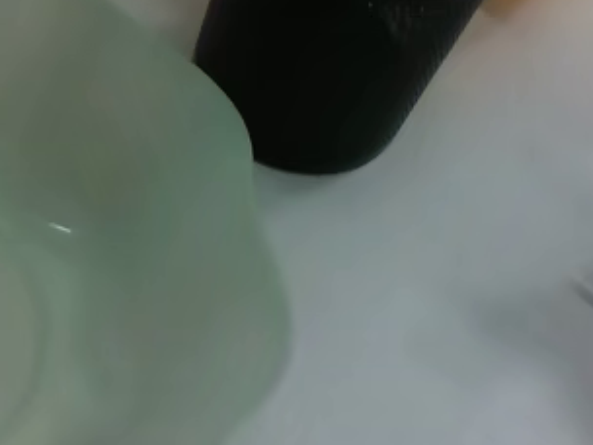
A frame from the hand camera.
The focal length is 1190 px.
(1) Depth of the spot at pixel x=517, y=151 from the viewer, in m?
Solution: approx. 0.441 m
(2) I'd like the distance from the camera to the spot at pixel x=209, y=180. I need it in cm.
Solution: approx. 34.6 cm
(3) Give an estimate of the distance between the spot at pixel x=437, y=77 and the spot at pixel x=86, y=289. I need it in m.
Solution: approx. 0.160 m
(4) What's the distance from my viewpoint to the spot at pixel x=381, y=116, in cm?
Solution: approx. 39.3 cm
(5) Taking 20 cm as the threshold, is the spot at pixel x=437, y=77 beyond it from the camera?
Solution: yes
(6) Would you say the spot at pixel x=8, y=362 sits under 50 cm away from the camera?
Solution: yes
